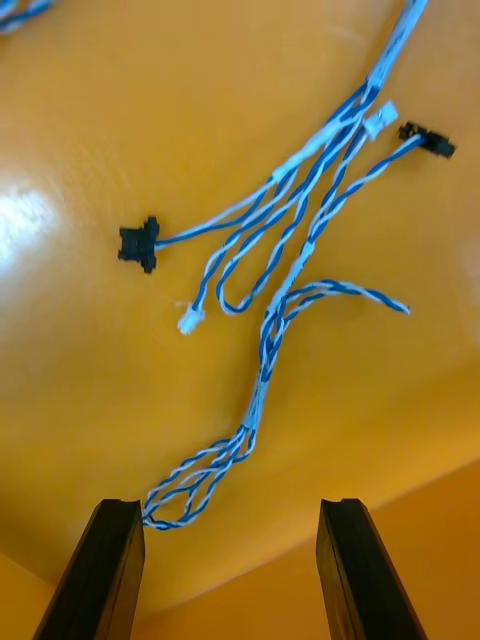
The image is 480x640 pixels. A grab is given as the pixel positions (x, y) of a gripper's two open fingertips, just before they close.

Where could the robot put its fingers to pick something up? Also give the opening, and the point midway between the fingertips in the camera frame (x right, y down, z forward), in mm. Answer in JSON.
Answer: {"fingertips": [[112, 182], [168, 302]], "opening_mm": 37, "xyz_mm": [-25, -21, 112]}

